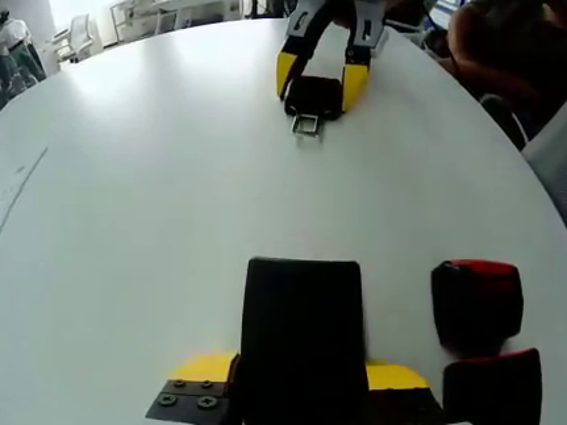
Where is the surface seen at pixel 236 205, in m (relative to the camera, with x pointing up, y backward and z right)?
(0.004, -0.180, -0.031)

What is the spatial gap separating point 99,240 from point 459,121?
1.164ft

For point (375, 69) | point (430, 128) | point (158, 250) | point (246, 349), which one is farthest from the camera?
point (375, 69)

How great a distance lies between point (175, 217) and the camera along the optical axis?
17.6 centimetres

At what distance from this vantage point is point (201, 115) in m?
0.253

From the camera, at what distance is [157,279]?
0.148 m

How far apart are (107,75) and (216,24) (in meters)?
0.279

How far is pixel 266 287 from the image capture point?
11.0cm

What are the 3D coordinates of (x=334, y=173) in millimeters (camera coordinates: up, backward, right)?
(29, -197, 37)

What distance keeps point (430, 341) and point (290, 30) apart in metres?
0.288

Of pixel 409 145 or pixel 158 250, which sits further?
pixel 409 145

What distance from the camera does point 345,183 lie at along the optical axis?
191 millimetres

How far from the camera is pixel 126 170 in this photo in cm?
20.9

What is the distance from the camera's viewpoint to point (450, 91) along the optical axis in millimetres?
297

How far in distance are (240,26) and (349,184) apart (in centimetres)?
48.5

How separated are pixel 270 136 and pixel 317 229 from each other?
0.099 meters

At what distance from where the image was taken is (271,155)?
0.689 ft

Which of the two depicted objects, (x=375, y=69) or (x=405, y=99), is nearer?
(x=405, y=99)

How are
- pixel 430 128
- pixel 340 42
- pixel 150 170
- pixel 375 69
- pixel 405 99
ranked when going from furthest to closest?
1. pixel 340 42
2. pixel 375 69
3. pixel 405 99
4. pixel 430 128
5. pixel 150 170

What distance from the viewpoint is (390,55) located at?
36.3 centimetres

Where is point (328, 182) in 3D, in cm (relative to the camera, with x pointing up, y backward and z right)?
(2.1, -19.2, 3.1)

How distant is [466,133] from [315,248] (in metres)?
0.214
